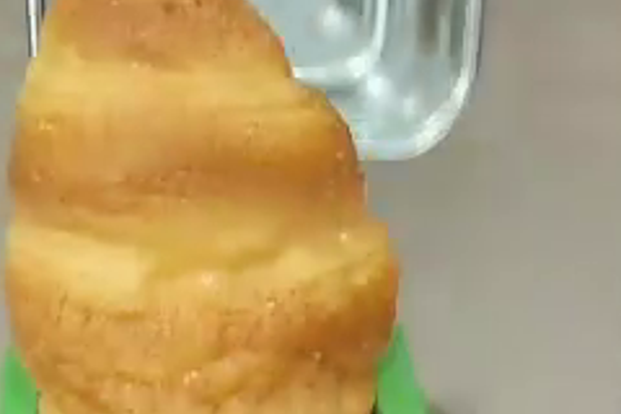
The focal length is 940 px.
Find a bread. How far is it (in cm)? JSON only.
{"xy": [197, 254], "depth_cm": 10.2}
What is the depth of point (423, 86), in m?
0.278
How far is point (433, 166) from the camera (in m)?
0.334
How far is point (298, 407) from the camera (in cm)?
10.6
